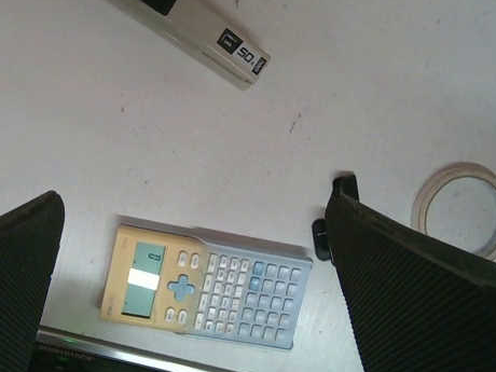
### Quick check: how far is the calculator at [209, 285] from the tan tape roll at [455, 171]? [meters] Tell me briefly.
Roughly 0.237 meters in a straight line.

